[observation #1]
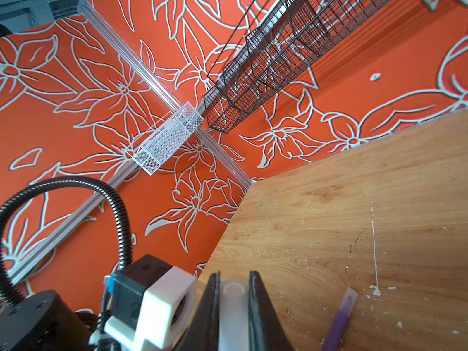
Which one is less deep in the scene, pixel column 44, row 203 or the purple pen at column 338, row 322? The purple pen at column 338, row 322
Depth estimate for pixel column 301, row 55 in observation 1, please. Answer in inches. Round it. 19 inches
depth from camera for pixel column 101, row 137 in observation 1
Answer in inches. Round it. 27 inches
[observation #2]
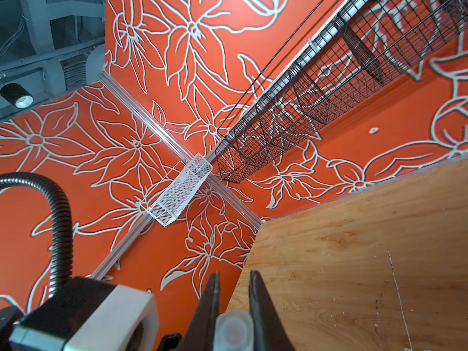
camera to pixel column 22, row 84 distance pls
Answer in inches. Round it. 80 inches
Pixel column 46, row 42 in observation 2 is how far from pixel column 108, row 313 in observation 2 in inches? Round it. 120 inches
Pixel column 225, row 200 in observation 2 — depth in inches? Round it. 37 inches
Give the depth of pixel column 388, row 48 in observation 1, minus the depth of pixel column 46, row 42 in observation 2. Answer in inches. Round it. -64 inches
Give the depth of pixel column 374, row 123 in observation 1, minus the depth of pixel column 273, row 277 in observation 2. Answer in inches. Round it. -5 inches
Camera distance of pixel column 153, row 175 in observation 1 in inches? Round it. 30 inches
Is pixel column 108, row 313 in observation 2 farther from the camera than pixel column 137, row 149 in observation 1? No
